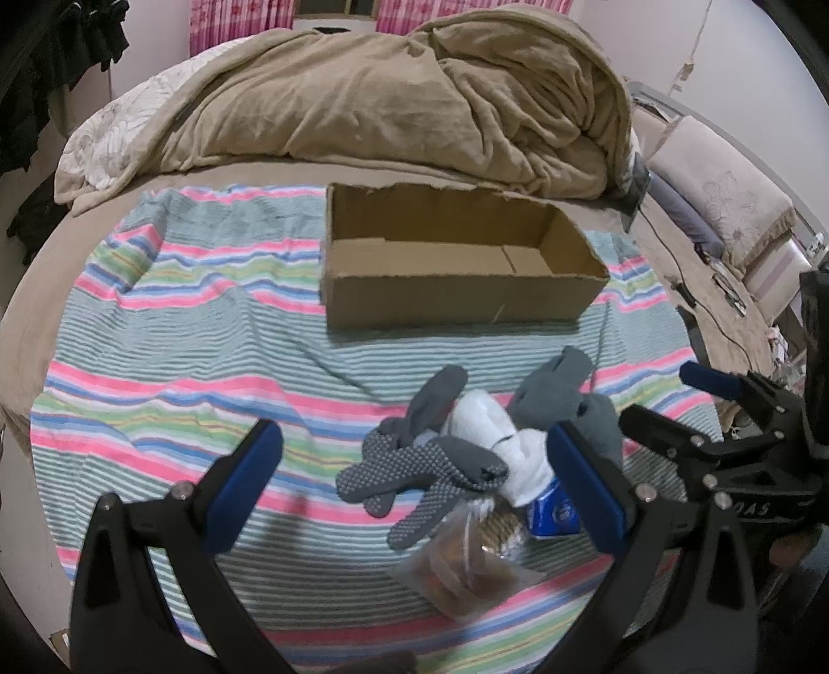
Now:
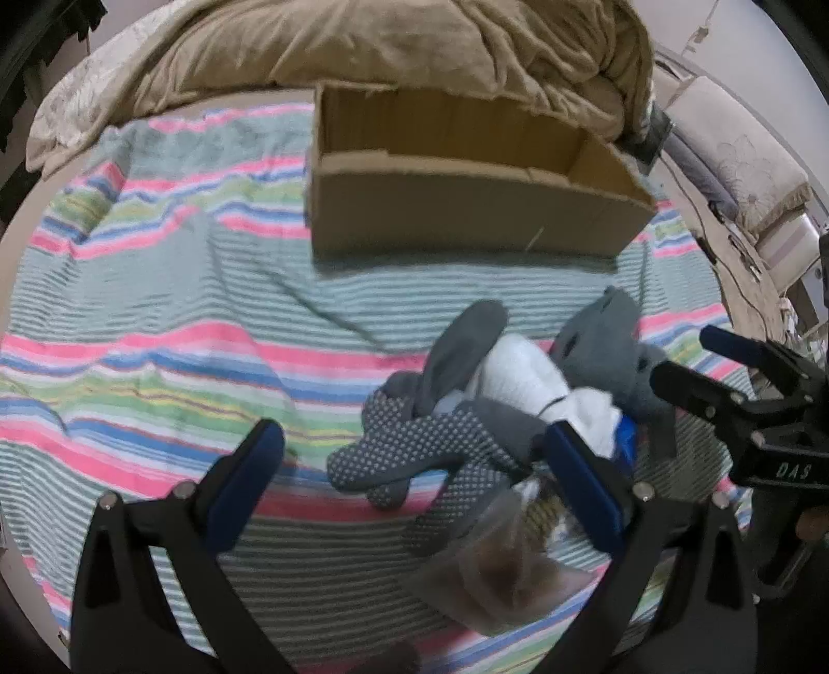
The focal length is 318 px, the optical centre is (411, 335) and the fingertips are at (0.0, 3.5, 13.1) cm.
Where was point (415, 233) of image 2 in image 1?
[402, 315]
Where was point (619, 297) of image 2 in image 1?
[572, 355]
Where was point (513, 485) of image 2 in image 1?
[471, 498]
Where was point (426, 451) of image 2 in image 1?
[406, 471]
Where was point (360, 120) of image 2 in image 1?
[362, 213]
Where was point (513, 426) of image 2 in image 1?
[469, 455]
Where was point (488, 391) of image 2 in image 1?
[455, 431]
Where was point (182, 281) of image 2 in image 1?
[226, 342]
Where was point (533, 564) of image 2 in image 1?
[490, 561]
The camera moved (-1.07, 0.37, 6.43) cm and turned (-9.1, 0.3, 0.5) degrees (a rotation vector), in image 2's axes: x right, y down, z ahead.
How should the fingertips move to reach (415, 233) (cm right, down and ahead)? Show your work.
Match in image 1: (402, 315)
Lens distortion: too large to triangulate
Estimated depth ≈ 17.4 cm
Right of the camera ≈ 0.2 cm
Down from the camera ≈ -5.8 cm
Offset = (right, down, depth) - fingertips = (0.2, -5.8, 17.4) - (0.0, 3.5, 13.1) = (0.2, -9.3, 4.3) cm
Between the fingers? no
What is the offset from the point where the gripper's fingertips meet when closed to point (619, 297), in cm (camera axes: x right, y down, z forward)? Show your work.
Match in image 1: (572, 355)
Lens distortion: too large to triangulate
Estimated depth ≈ 20.3 cm
Right of the camera ≈ 15.8 cm
Down from the camera ≈ -2.9 cm
Offset = (right, down, depth) - fingertips = (15.8, -2.9, 20.3) - (0.0, 3.5, 13.1) = (15.8, -6.4, 7.2) cm
Between the fingers? no
